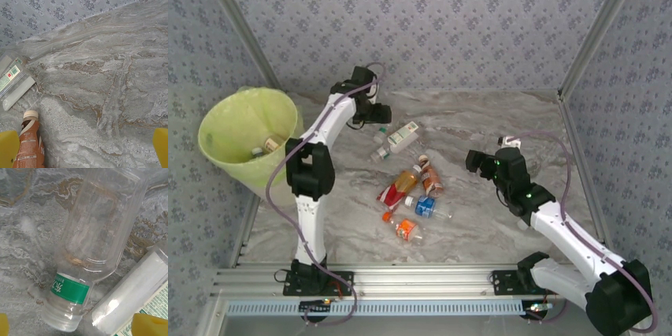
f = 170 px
(1) What distance is the white-and-green printed label at pixel (167,301) from the camera at? In centimetres, please. Digits only.
Solution: 14.4
(2) Operator check: the white-and-green printed label at pixel (167,301) left or right of TCP?
Solution: right
